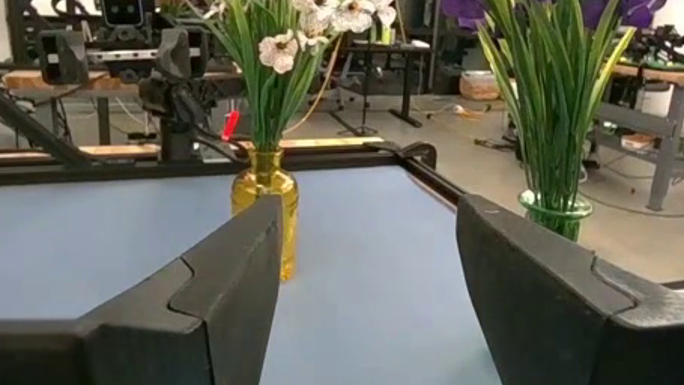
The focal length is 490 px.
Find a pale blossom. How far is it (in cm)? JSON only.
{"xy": [280, 45], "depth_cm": 37.5}
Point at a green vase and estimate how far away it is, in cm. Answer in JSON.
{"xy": [564, 221], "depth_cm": 32.5}
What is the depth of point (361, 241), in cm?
55.2
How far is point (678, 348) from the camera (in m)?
0.048
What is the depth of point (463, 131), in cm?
426.8
